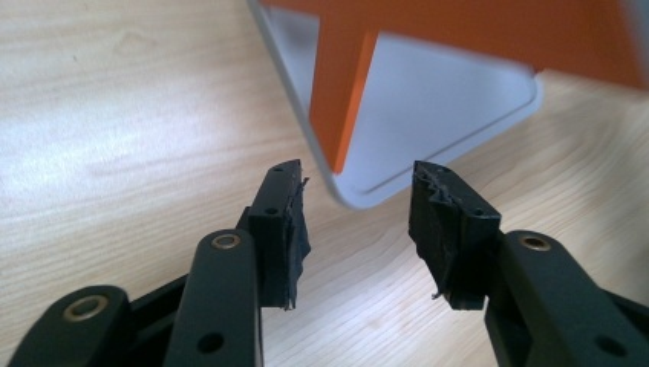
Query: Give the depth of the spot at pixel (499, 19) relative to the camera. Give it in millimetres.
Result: around 92 mm
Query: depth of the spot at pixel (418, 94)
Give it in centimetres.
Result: around 24.7 cm
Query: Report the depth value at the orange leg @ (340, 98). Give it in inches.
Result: around 6.5 in
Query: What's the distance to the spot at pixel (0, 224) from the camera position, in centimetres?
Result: around 14.5 cm
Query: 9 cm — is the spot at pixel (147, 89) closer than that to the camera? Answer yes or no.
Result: no
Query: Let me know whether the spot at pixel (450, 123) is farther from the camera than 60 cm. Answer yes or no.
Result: no
